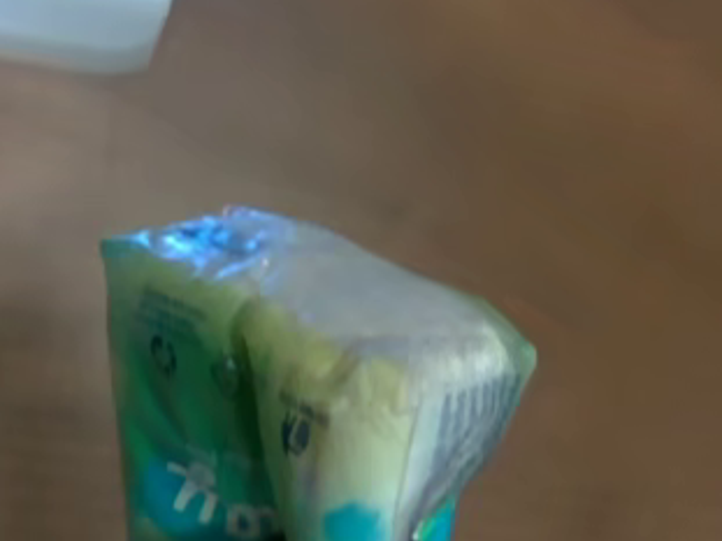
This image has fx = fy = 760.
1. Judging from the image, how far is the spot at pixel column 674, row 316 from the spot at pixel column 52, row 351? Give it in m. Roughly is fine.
About 0.30 metres
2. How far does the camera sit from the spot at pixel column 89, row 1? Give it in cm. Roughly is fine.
About 23 centimetres
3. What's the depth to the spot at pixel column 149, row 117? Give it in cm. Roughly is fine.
About 28 centimetres
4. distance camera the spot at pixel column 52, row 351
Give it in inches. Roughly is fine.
About 10 inches
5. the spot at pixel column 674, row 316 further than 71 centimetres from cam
Nope
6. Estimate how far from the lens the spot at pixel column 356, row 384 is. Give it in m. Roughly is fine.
About 0.08 metres
